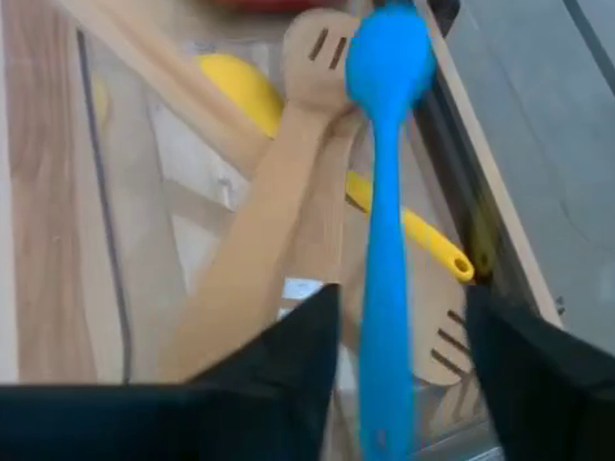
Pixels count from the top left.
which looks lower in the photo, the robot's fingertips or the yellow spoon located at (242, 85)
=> the robot's fingertips
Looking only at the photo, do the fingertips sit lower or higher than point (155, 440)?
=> higher
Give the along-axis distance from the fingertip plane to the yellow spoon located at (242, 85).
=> 0.167 meters
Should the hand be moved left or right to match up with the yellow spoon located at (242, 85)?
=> left
